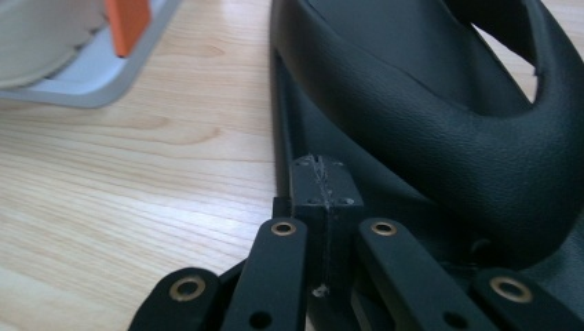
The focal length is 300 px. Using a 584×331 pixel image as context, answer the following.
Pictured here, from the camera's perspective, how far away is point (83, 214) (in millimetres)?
149

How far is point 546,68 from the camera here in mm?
85

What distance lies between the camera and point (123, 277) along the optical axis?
5.20 inches

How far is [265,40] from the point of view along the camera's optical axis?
0.637 ft

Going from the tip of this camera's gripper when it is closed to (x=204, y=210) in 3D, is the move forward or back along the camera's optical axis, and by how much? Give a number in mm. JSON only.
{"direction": "forward", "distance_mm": 30}

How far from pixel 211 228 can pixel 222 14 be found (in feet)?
0.513

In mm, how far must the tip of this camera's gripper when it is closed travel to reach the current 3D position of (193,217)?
65

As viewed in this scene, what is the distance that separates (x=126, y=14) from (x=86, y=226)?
0.124 meters

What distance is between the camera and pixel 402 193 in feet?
0.375

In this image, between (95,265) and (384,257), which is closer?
(384,257)

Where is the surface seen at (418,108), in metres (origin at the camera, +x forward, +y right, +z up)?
(0.069, 0.029, 0.013)

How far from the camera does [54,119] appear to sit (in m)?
0.183

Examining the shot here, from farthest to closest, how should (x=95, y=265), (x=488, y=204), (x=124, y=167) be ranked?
(x=124, y=167)
(x=95, y=265)
(x=488, y=204)

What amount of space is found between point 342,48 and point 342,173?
3.7cm

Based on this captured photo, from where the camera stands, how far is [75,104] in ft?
0.598

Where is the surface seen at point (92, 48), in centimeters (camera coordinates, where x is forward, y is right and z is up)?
(19.3, -12.9, 7.5)

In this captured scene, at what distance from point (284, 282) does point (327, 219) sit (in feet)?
0.083

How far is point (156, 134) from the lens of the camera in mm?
168

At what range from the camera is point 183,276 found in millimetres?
60

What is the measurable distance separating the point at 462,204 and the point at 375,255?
3.1 cm

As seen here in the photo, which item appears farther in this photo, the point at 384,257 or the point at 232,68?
the point at 232,68

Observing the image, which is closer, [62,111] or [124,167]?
[124,167]

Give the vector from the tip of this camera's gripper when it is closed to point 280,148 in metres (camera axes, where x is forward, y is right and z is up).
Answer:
(0.033, -0.014, 0.015)

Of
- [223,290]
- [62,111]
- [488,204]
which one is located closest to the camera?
[223,290]

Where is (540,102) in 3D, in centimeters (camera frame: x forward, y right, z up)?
(8.0, 6.7, 1.7)

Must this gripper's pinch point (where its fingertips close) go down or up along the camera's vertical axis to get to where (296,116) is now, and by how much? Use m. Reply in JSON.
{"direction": "up", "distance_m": 0.032}

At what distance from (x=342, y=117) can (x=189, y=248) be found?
0.313 feet
